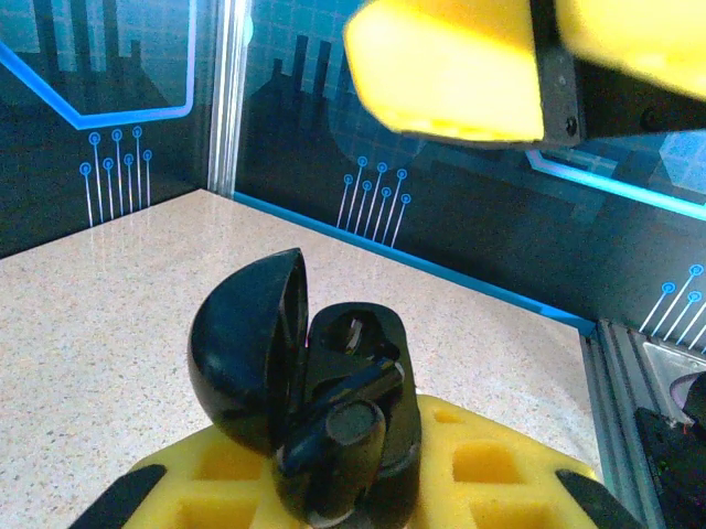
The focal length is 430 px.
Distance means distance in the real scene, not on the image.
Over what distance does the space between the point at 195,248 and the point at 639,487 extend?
0.603m

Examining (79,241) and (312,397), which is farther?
(79,241)

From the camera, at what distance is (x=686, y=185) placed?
58.7cm

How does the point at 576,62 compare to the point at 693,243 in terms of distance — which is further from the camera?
the point at 693,243

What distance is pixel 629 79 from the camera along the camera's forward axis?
113 millimetres

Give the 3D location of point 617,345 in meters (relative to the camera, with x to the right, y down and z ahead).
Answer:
(0.397, 0.123, 0.639)

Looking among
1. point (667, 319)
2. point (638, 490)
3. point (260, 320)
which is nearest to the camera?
point (260, 320)

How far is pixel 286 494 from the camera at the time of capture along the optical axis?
0.052m

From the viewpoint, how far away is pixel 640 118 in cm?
11.5

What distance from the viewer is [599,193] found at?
0.631 m

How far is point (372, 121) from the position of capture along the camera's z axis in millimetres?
716

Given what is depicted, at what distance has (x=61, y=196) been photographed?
561 mm

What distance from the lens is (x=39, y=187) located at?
0.529 meters

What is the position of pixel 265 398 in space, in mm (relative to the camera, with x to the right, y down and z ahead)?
(-12, 18, 57)

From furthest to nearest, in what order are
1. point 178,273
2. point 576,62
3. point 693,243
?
point 693,243, point 178,273, point 576,62

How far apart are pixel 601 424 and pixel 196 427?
44.8 cm

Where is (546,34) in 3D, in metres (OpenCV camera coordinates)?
(0.050, -0.059, 0.110)

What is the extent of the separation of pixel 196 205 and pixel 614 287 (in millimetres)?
705

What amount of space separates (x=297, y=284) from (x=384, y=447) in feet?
0.116

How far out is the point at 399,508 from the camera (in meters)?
0.062

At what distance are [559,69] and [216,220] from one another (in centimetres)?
66.6

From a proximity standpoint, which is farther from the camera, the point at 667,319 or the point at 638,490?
the point at 667,319

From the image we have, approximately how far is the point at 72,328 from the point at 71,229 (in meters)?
0.217
